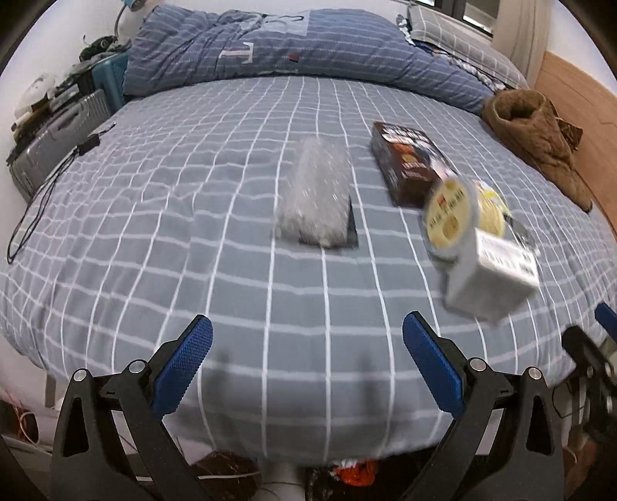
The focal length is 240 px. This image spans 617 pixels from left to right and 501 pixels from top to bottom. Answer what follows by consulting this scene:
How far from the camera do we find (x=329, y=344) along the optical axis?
172 millimetres

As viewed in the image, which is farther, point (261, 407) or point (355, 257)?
point (355, 257)

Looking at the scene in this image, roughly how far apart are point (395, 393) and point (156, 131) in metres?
0.607

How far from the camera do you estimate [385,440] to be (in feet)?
0.463

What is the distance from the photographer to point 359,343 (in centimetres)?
17.2

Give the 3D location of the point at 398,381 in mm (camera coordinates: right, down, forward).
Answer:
(71, 99, 154)

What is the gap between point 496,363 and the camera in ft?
0.497

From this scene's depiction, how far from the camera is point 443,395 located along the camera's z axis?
0.064m

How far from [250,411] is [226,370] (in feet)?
0.117

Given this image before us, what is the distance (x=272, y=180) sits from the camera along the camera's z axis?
28.3cm

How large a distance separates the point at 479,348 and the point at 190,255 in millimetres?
284

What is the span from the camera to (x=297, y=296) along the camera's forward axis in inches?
7.75

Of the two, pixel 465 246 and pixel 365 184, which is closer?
pixel 465 246

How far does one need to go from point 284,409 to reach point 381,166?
0.309 m

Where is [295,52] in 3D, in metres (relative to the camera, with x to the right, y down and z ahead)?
(-0.034, -0.670, 0.581)

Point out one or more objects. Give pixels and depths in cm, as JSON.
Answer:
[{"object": "bed", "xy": [231, 278], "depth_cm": 19.6}]

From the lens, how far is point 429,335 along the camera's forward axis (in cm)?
8.6
